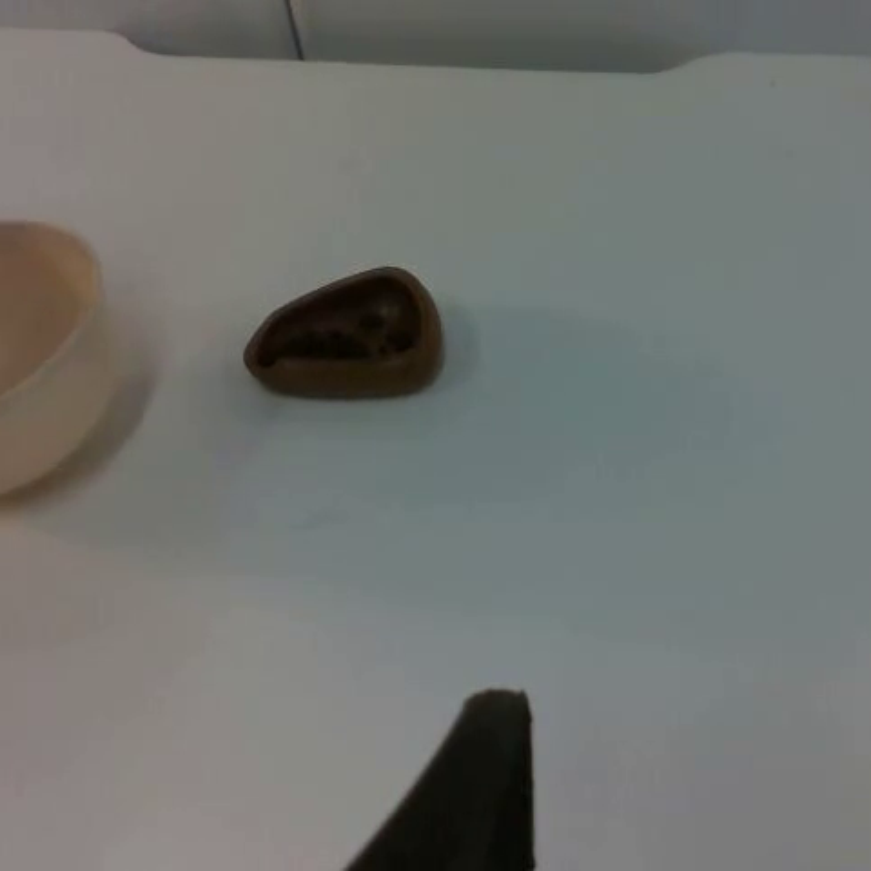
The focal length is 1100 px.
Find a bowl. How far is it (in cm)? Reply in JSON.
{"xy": [57, 362], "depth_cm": 44.9}
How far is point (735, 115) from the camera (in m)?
0.678
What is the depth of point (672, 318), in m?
0.563
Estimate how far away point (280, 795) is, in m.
0.408
